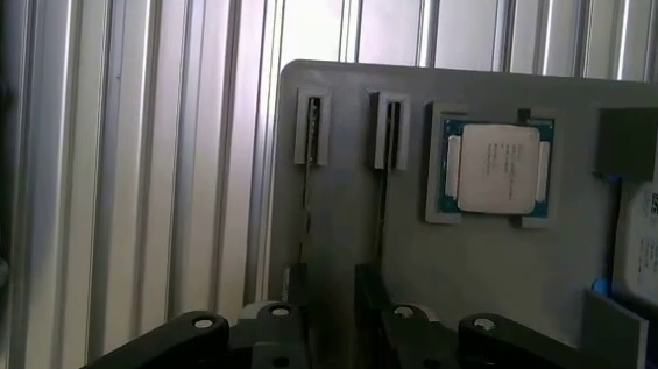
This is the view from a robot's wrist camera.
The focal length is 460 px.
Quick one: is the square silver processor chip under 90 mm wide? yes
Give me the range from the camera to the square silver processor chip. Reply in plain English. Approximately 216 mm.
